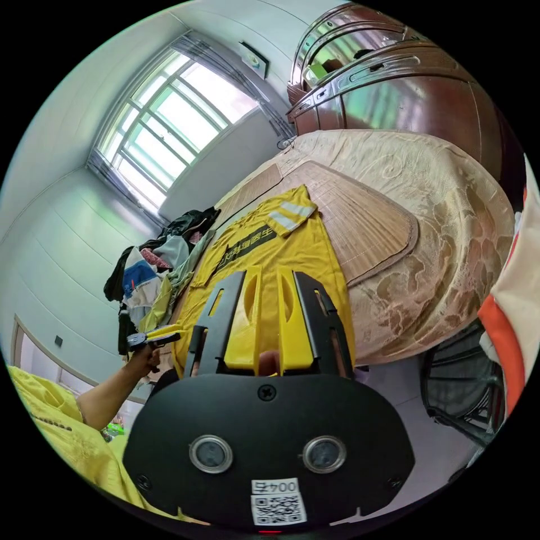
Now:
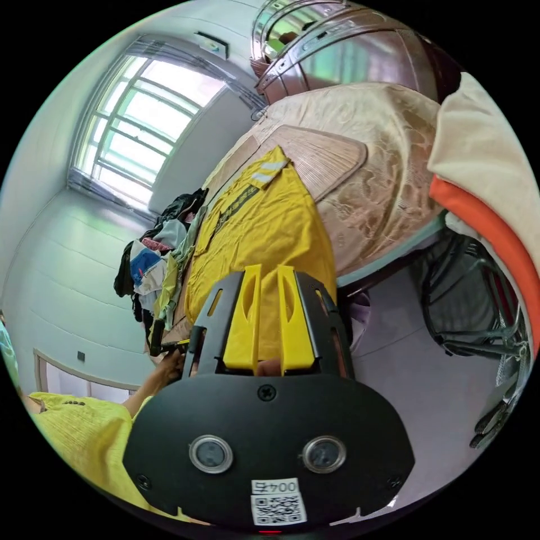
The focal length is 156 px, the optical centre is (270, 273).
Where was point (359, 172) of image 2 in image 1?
[407, 259]
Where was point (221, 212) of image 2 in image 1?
[228, 246]
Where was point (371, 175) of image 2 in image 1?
[420, 267]
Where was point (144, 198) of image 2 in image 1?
[157, 201]
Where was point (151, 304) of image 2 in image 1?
[138, 319]
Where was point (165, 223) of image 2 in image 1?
[169, 236]
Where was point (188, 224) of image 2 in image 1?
[192, 245]
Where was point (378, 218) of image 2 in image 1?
[413, 318]
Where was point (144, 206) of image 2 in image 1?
[155, 209]
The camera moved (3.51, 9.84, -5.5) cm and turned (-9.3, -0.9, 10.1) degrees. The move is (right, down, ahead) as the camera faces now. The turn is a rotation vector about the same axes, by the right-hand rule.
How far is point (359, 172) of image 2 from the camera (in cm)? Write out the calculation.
In image 1: (407, 259)
Lens distortion: too large to triangulate
Depth: about 22.2 cm
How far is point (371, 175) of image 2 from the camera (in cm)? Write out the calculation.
In image 1: (420, 267)
Lens distortion: too large to triangulate
Depth: about 20.9 cm
